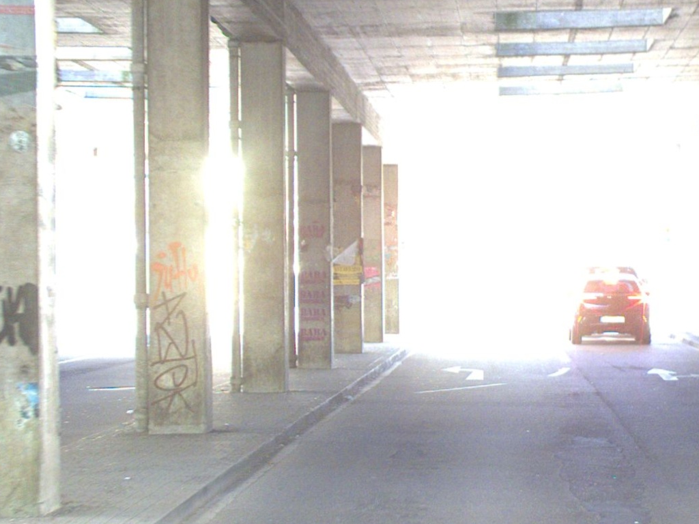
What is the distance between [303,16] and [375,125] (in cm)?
1458

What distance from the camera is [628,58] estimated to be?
3616 cm

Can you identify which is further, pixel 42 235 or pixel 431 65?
pixel 431 65

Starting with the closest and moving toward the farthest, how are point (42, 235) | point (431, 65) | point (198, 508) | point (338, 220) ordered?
point (42, 235), point (198, 508), point (338, 220), point (431, 65)

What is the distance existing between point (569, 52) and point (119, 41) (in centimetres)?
704

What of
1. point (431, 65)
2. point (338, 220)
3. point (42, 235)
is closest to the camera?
point (42, 235)

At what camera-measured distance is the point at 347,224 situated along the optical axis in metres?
34.6

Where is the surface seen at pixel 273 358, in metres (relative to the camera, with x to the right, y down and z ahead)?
(-0.89, 1.12, 27.50)

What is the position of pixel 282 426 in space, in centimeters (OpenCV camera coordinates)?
(-62, 151, 2168)

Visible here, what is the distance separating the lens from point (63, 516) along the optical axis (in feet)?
43.8

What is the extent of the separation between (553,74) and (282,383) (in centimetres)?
1391

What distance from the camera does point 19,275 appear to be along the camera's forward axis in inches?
525

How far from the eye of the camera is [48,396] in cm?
1328

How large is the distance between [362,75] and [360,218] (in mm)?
5782

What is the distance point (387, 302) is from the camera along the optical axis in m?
48.7

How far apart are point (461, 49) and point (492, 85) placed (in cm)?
700

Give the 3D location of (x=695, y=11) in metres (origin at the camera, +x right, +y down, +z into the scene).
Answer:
(4.53, -3.26, 30.48)

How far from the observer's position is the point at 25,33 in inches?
525

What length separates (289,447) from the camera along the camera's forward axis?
19.5m

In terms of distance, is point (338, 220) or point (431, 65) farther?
point (431, 65)

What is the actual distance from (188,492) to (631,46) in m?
22.2

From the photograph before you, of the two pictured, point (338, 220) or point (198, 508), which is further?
point (338, 220)

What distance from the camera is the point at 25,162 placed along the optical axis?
43.7ft
